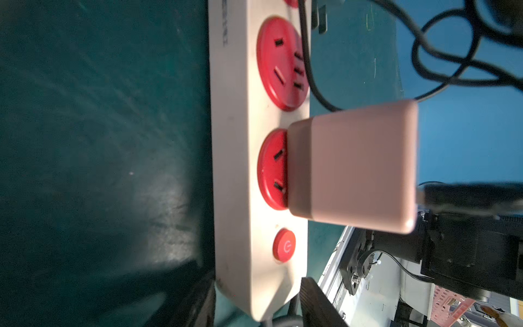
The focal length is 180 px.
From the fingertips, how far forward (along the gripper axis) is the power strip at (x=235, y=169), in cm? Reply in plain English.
To be level with the power strip at (x=235, y=169), the gripper must still advance 1.2 cm.
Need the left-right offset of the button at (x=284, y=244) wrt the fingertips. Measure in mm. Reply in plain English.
In the left-right direction, the button at (x=284, y=244) is displaced from the claw by 13 mm right.
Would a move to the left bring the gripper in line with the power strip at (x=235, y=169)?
yes
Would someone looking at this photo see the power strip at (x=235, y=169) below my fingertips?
No.
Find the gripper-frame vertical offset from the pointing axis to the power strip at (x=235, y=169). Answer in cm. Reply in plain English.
The TCP, moving up or down in the gripper's own frame to center on the power strip at (x=235, y=169), needs to go 5.2 cm up.
